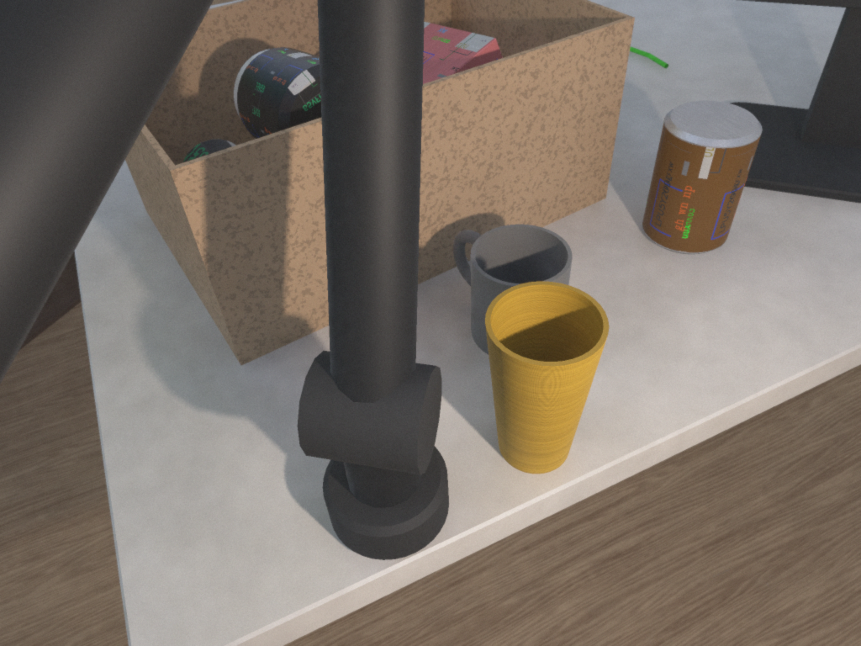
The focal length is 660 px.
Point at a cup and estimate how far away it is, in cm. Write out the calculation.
Position in the image: (539, 388)
Endpoints: (489, 359), (589, 392)
Size in the image = √((589 - 489)² + (392 - 359)²) = 105 px
Physical size ≈ 5.9 cm
Distance from the camera = focal length × physical size / size in the image = 660 × 5.9 / 105 = 37.1 cm
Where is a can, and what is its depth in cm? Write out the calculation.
Position in the image: (699, 175)
Endpoints: (672, 250), (720, 102)
Size in the image = √((720 - 672)² + (250 - 102)²) = 156 px
Physical size ≈ 12.5 cm
Distance from the camera = focal length × physical size / size in the image = 660 × 12.5 / 156 = 52.9 cm
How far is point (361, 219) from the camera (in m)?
0.283
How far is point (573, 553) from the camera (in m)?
1.076
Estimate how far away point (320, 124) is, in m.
0.427
